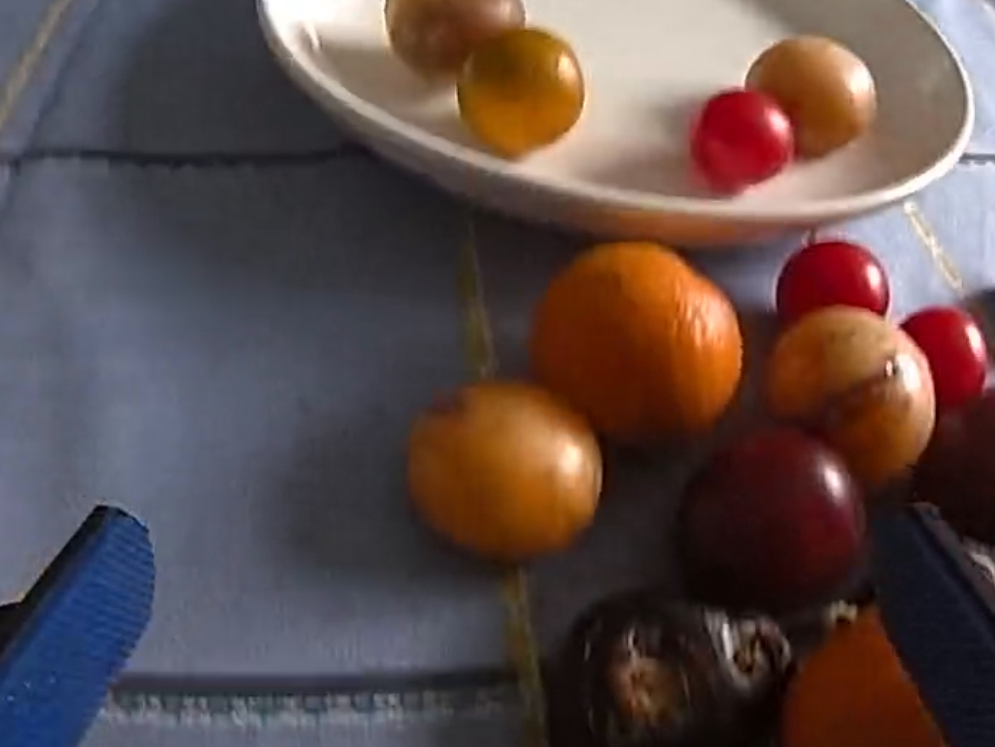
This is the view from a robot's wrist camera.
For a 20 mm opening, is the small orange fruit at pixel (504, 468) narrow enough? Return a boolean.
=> False
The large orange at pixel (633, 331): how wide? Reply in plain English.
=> 46 mm wide.
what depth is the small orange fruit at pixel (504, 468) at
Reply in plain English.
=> 169 mm.
